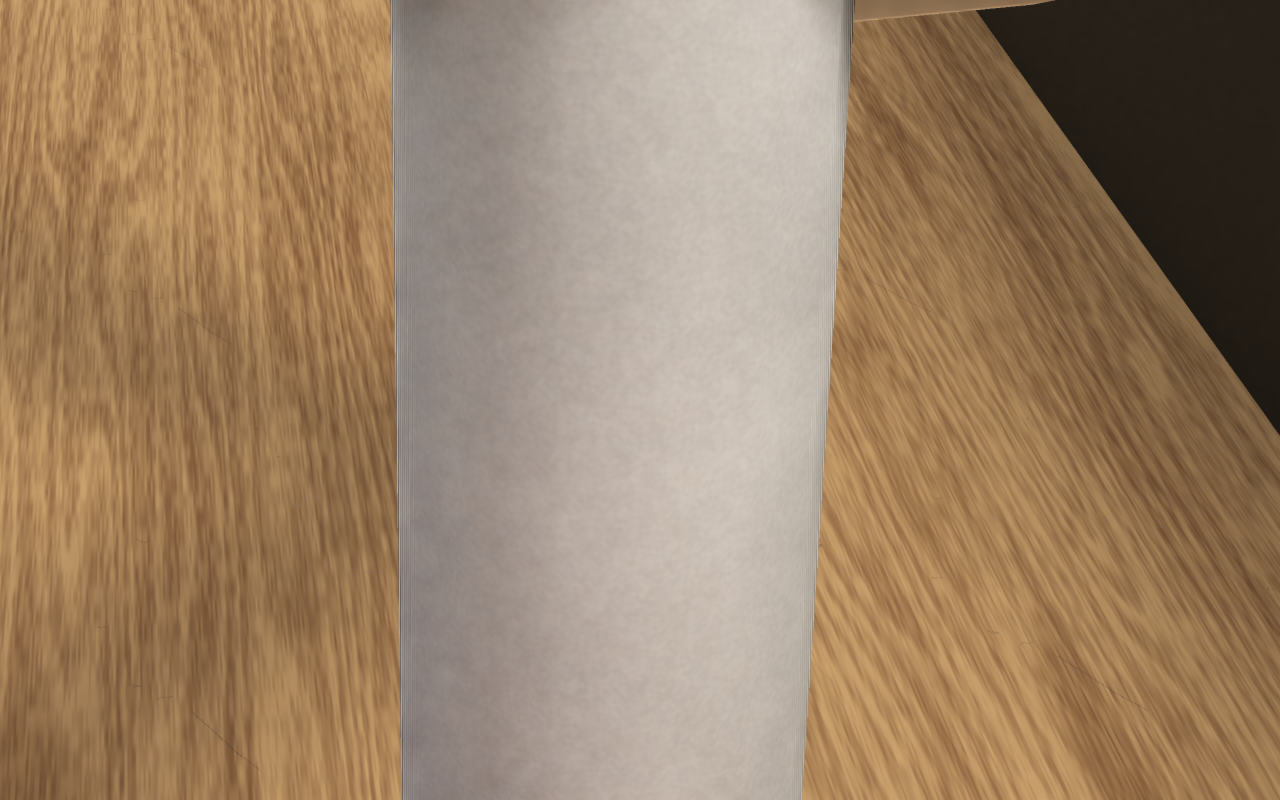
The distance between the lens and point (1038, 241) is 1069 millimetres.
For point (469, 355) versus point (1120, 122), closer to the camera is point (469, 355).
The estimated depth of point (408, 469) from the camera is 326 millimetres.
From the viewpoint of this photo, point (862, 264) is 1047 millimetres away.
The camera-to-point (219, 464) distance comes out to 905 millimetres.
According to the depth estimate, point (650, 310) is 299 millimetres from the camera.
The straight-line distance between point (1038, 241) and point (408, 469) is 767 millimetres.
